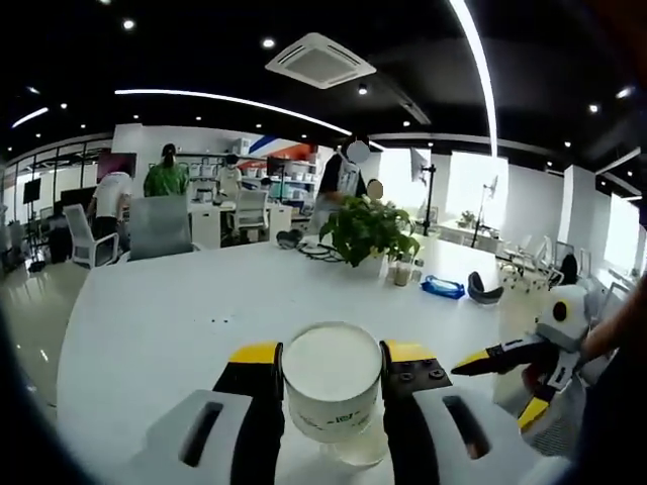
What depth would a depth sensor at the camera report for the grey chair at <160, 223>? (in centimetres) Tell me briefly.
Roughly 107.4 centimeters.
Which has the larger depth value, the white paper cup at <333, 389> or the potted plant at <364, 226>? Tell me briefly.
I think the potted plant.
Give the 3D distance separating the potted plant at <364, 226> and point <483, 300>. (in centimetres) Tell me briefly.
Best guess: 53.4 centimeters.
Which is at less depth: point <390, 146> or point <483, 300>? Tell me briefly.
Should be point <483, 300>.
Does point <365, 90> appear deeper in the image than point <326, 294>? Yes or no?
Yes.
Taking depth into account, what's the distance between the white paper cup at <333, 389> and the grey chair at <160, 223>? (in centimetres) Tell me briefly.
149.8 centimeters or so.
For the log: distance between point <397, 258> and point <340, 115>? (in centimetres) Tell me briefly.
Just about 481.8 centimeters.
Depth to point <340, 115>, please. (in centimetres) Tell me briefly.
I'd say 448.7 centimeters.
